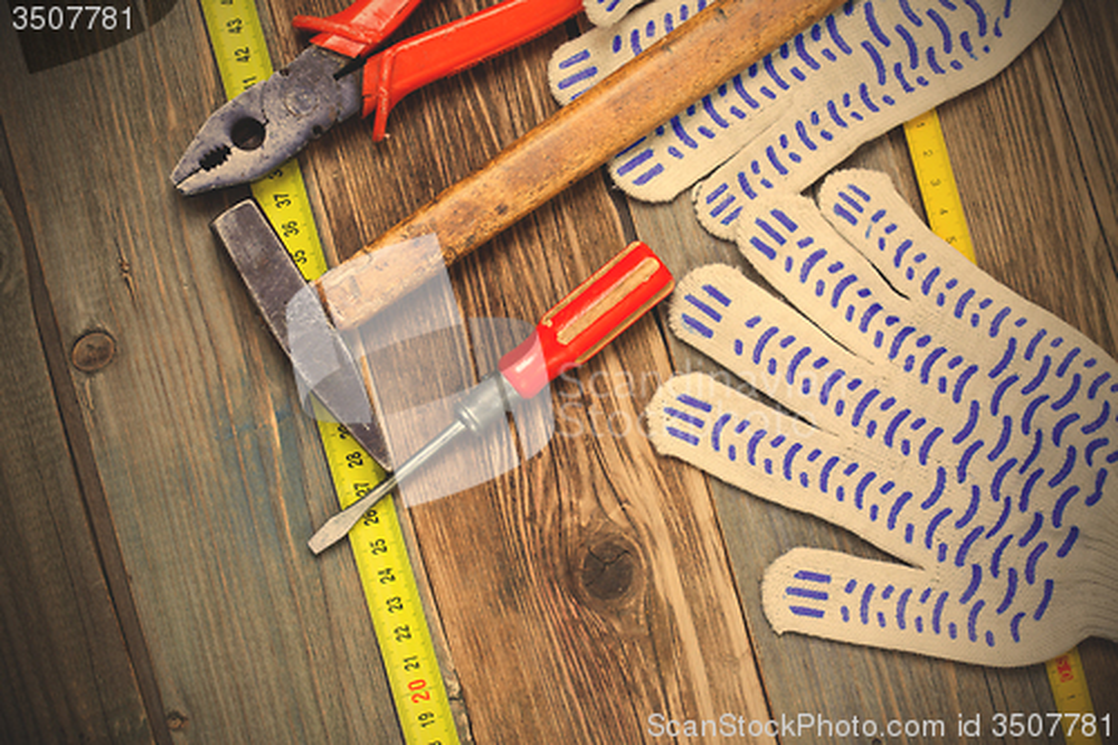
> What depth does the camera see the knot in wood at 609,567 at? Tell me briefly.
The distance from the camera to the knot in wood at 609,567 is 0.28 meters.
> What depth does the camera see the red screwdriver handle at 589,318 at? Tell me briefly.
The distance from the camera to the red screwdriver handle at 589,318 is 0.26 meters.
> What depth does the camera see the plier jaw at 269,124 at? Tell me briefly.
The distance from the camera to the plier jaw at 269,124 is 0.26 meters.
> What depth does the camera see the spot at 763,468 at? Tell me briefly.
The distance from the camera to the spot at 763,468 is 0.27 meters.
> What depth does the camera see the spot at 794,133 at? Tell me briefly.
The distance from the camera to the spot at 794,133 is 0.27 meters.
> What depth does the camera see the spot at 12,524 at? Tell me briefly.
The distance from the camera to the spot at 12,524 is 0.27 meters.
